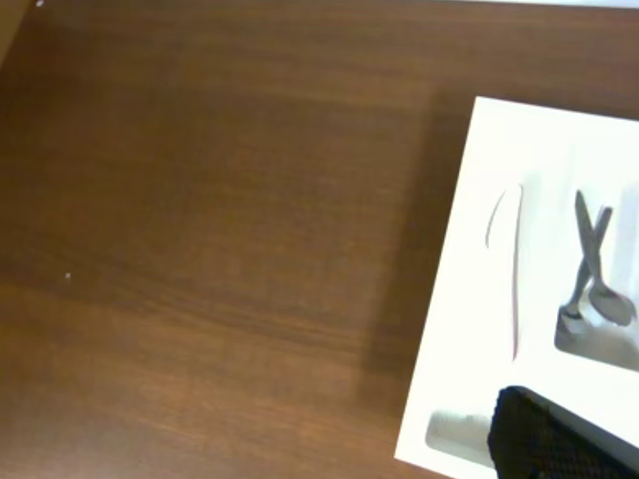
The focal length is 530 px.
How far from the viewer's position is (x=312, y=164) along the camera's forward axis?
571mm

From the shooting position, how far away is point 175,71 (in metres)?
0.628

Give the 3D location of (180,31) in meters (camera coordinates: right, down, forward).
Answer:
(-0.176, -0.262, 0.647)

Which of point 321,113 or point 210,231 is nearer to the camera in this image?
point 210,231

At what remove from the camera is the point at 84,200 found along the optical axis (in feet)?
1.899

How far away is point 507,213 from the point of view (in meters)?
0.534

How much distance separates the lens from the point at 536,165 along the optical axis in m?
0.538

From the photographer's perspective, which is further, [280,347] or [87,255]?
[87,255]

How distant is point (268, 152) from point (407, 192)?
0.153 m

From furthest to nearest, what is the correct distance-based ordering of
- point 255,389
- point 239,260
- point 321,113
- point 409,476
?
1. point 321,113
2. point 239,260
3. point 255,389
4. point 409,476

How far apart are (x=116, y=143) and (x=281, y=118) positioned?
19.8 cm

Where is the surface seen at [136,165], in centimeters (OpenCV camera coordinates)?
(-21.1, -8.5, 58.9)

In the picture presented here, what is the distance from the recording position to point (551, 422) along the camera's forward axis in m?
0.084

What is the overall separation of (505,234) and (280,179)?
0.228 metres

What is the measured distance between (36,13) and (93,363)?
1.635 ft

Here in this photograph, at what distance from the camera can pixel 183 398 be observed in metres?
0.500

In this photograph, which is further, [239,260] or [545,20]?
[545,20]

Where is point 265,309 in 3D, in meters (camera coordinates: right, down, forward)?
(-0.055, 0.069, 0.523)

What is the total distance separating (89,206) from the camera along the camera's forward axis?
0.576m

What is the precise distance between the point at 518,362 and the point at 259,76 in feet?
1.325

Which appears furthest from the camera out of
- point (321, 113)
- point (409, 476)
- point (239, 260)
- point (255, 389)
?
point (321, 113)

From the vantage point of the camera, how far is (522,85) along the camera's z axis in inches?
22.90

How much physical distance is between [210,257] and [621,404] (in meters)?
0.381
